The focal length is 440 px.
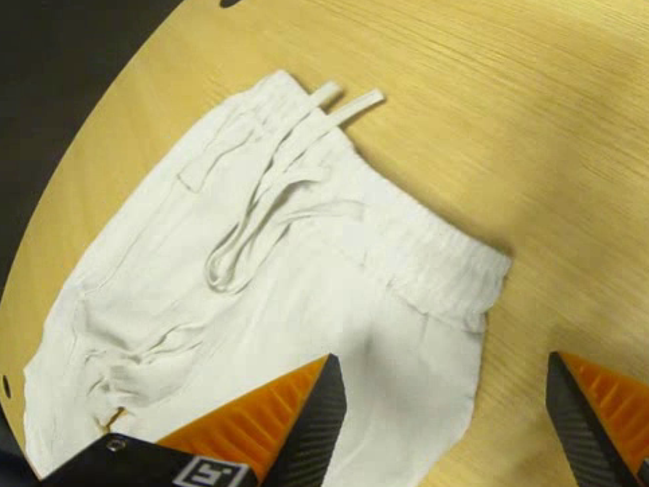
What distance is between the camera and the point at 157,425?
276 millimetres

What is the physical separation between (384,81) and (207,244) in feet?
0.58

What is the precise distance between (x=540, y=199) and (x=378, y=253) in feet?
0.28

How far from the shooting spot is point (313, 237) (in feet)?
0.73

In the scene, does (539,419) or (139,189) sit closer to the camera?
(539,419)

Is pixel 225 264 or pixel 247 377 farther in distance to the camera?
pixel 225 264

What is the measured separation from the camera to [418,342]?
183 mm

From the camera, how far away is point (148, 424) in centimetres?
28.3

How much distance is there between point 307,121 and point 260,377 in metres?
0.18

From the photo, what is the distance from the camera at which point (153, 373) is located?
300mm

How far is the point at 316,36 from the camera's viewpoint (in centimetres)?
30.8

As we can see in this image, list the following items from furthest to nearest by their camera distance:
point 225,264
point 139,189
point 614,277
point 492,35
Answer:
point 139,189, point 225,264, point 492,35, point 614,277

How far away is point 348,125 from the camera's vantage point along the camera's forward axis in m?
0.27

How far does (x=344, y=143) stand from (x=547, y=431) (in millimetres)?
205

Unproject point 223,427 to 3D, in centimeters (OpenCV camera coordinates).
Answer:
(-3.1, 5.9, 11.1)

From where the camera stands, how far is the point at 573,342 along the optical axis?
0.17 m

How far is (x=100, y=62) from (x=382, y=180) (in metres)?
0.47

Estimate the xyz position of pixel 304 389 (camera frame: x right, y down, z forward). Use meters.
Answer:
(-0.009, 0.054, 0.135)

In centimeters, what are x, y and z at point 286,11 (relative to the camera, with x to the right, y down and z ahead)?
(-4.6, -23.3, 34.0)

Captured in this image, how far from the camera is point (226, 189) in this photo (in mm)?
305

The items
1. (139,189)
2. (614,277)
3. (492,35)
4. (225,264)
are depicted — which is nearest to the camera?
(614,277)

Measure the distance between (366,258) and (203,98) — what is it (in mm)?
262
